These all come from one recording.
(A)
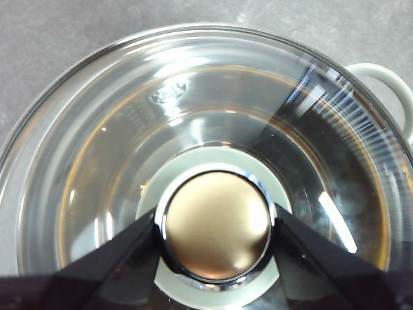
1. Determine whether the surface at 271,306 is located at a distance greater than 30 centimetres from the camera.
No.
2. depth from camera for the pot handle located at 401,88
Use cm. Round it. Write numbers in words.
Twenty-two centimetres.
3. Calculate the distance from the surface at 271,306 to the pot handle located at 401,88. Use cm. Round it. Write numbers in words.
Eighteen centimetres.
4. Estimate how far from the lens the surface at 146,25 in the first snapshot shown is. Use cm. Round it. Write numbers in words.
Thirty-seven centimetres.
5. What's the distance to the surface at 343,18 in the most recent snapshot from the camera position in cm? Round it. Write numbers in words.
Thirty-seven centimetres.
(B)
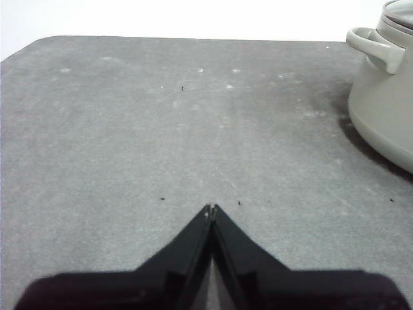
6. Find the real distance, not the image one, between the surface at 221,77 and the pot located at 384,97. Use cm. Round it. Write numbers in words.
Twenty-eight centimetres.
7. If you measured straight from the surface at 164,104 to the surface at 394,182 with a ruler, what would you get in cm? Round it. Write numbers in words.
Thirty centimetres.
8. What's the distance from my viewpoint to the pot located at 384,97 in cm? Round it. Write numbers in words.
Thirty centimetres.
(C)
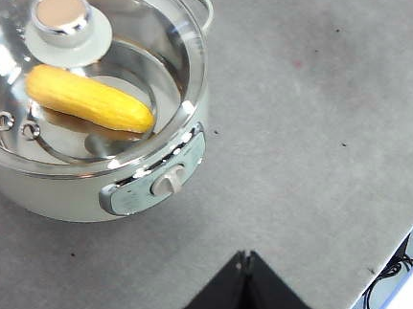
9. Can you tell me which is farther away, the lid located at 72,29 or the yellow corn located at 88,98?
The yellow corn.
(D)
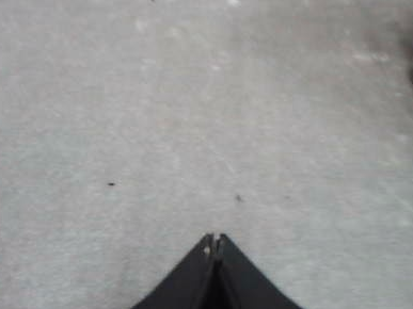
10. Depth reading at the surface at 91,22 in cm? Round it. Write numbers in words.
Forty-one centimetres.
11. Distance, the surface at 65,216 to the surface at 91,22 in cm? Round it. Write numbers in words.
Twenty-two centimetres.
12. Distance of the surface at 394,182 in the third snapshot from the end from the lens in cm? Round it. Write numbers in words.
Thirty-one centimetres.
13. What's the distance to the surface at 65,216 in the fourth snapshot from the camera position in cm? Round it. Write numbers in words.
Twenty-six centimetres.
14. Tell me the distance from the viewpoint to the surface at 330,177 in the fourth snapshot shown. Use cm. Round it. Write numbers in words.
Thirty centimetres.
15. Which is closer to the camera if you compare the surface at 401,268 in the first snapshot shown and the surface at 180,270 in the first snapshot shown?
The surface at 180,270 in the first snapshot shown.
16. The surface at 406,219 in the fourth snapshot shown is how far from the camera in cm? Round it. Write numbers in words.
Twenty-eight centimetres.
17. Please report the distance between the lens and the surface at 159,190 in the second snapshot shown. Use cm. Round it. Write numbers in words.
Twenty-nine centimetres.
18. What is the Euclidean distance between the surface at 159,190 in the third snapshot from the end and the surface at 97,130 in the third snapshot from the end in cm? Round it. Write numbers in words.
Fourteen centimetres.
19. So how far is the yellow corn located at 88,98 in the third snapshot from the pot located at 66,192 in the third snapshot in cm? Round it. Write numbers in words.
Eleven centimetres.
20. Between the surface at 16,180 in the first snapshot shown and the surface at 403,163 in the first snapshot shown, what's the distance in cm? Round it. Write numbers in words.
Nineteen centimetres.
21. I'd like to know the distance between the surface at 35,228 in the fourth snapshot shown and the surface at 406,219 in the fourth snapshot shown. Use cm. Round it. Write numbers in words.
Twenty centimetres.
